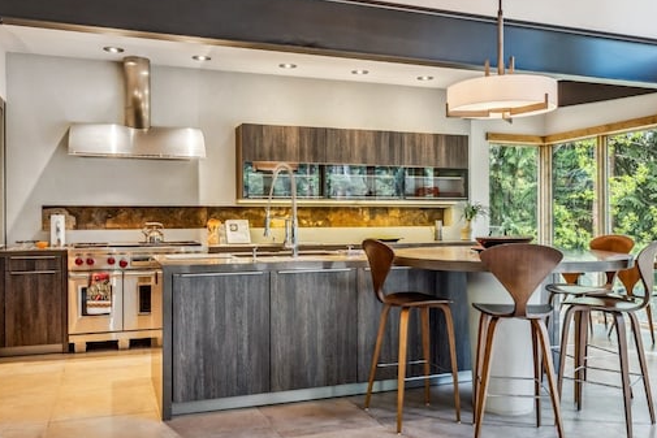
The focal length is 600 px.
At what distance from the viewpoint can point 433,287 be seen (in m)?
4.07

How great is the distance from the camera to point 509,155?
7730 mm

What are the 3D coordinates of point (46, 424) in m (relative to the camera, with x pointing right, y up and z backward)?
(-1.63, -1.19, -3.49)

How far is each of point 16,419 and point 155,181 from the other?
3.17 meters

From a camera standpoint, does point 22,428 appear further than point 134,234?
No

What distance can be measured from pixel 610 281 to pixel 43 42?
203 inches

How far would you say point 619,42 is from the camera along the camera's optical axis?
503 cm

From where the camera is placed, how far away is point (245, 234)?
6.50 meters

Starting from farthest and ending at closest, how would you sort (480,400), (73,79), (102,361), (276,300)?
(73,79) → (102,361) → (276,300) → (480,400)

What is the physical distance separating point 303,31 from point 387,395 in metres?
2.47

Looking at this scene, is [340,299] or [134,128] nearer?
[340,299]

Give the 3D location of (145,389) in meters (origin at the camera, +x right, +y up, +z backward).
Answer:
(-1.29, -1.20, -4.22)

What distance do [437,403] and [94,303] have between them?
328 centimetres

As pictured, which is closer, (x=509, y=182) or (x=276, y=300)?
(x=276, y=300)

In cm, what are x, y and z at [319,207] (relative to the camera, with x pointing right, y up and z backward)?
(-11, 14, -704)

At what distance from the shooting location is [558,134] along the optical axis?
7.47 m

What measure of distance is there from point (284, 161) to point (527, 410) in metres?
3.71

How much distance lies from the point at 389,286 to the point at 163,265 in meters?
1.44

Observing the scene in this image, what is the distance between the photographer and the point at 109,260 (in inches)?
216

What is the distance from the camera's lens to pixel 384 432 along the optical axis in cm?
324

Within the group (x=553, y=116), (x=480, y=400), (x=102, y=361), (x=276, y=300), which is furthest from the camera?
(x=553, y=116)

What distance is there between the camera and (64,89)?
6042 mm

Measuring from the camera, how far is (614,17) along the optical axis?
500 cm
